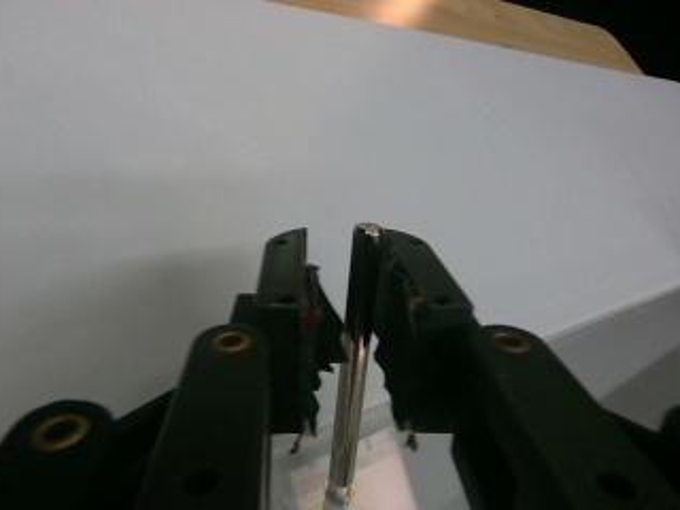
Q1. Range to point [377, 175]? A rough figure will do.
A1. 8 inches

Q2. Can you tell how far point [309, 328] is from the camera? A rough figure will do.
A2. 3 inches

Q3. Looking at this photo, would you say point [642, 313] is nearer to the camera than point [377, 279]?
A3. no

Q4. Is point [18, 179] or point [502, 426] the nearer one?
A4. point [502, 426]

Q5. Find the distance between point [154, 385] and the camera. A rough figure will do.
A5. 4 inches

Q6. how far is it point [377, 175] to point [154, 385]
A rough figure will do.
A6. 5 inches

